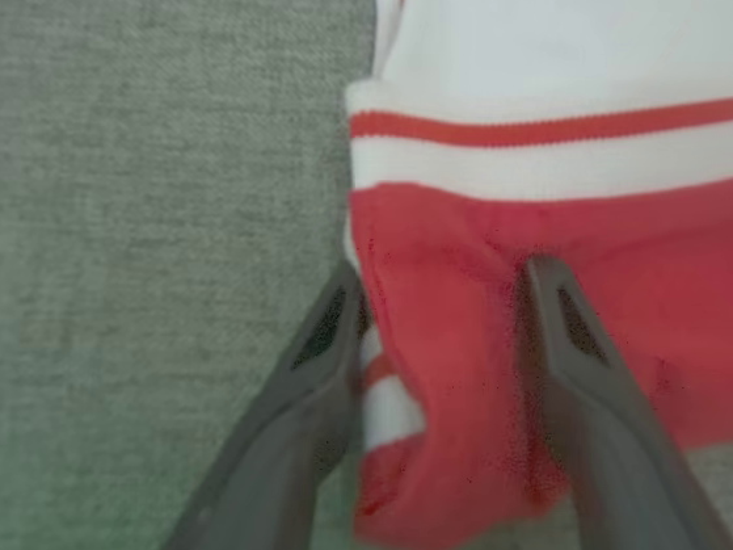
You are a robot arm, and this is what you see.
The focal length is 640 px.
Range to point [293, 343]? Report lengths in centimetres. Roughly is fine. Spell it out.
Nine centimetres
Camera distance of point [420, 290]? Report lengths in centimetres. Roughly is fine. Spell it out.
Eleven centimetres
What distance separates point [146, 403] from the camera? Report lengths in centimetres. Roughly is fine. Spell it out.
Ten centimetres
